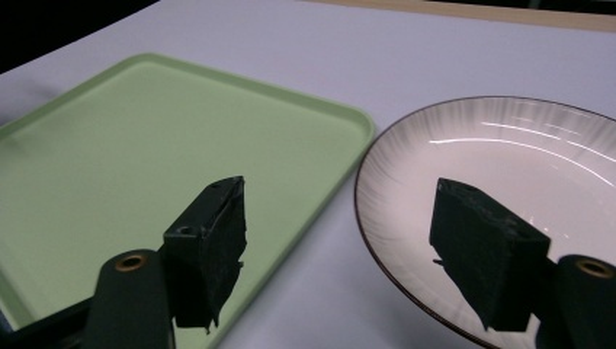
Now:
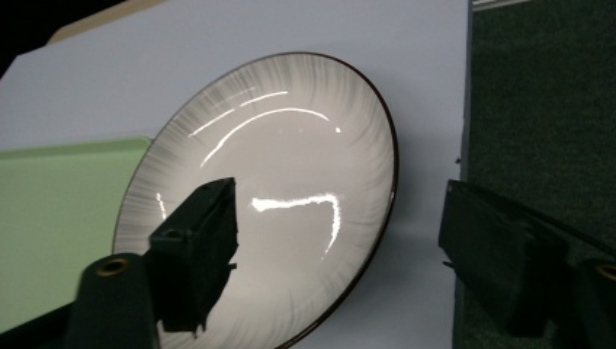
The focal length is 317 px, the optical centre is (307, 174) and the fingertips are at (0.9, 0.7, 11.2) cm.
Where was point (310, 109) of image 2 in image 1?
[575, 161]
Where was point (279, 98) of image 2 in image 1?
[534, 136]
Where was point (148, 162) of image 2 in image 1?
[389, 136]
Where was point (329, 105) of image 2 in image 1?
[604, 167]
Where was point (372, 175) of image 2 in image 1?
out of view
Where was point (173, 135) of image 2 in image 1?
[415, 123]
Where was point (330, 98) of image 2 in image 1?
[608, 161]
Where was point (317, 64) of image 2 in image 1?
[609, 129]
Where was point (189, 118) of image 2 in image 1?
[434, 114]
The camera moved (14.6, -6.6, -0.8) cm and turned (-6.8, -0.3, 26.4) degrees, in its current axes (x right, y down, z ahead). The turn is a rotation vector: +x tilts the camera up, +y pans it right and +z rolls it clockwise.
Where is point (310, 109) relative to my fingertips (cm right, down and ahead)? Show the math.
Match in image 1: (575, 161)
Lens distortion: small
With the camera's turn undone = (575, 161) rotated by (6.8, 0.3, -26.4) degrees = (544, 0)
Disparity in x = 544 - 310 = 234 px
Pixels from centre = 544 - 307 = 237 px
Depth = (focal length * move right - pixels from centre * move ahead) / disparity = (317 * 14.6 - 237 * (-0.8)) / 234 = (4628.2 - (-189.6)) / 234 = 4817.8 / 234 = 20.6 cm
Right of the camera = (x - centre x) * depth / focal length = (310 - 307) * 20.6 / 317 = 0.2 cm
Down from the camera = (y - centre y) * depth / focal length = (109 - 174) * 20.6 / 317 = -4.2 cm
Offset = (right, down, depth) - fingertips = (0.2, -4.2, 20.6) - (0.9, 0.7, 11.2) = (-0.7, -4.9, 9.4) cm
Between the fingers? no
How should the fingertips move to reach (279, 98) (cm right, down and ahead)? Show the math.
Match in image 1: (534, 136)
Lens distortion: small
With the camera's turn undone = (534, 136) rotated by (6.8, 0.3, -26.4) degrees = (495, -5)
Disparity in x = 495 - 279 = 216 px
Pixels from centre = 495 - 307 = 188 px
Depth = (focal length * move right - pixels from centre * move ahead) / disparity = (317 * 14.6 - 188 * (-0.8)) / 216 = (4628.2 - (-150.4)) / 216 = 4778.6 / 216 = 22.1 cm
Right of the camera = (x - centre x) * depth / focal length = (279 - 307) * 22.1 / 317 = -2.0 cm
Down from the camera = (y - centre y) * depth / focal length = (98 - 174) * 22.1 / 317 = -5.3 cm
Offset = (right, down, depth) - fingertips = (-2.0, -5.3, 22.1) - (0.9, 0.7, 11.2) = (-2.9, -6.0, 10.9) cm
Between the fingers? no
